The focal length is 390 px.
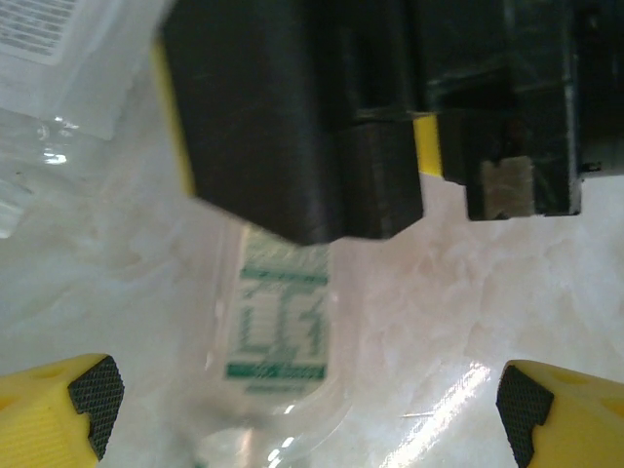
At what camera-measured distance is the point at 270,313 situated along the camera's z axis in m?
0.170

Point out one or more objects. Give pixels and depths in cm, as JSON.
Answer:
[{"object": "green-labelled bottle", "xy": [278, 341], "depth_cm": 16.8}]

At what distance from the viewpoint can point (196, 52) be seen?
7.2cm

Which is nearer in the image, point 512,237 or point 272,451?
point 272,451

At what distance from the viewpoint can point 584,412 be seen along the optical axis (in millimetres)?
67

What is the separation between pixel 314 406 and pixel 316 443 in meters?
0.015

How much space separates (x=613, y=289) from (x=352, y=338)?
5.64 inches

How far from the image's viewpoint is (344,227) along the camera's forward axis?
6.8 cm

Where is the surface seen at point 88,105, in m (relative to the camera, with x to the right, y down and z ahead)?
(-0.075, -0.045, 0.130)

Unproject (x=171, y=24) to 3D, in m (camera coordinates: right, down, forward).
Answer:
(-0.027, -0.042, 0.075)

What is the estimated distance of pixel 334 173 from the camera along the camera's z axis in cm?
6.6

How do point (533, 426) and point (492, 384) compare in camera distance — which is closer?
point (533, 426)

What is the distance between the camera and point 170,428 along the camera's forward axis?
15.5 centimetres

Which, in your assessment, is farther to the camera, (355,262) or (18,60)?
(355,262)

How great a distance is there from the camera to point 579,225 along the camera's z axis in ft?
0.660

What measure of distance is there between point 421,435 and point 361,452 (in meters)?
0.029

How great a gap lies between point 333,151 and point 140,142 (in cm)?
13.8

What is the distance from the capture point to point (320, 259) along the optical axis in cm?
17.7
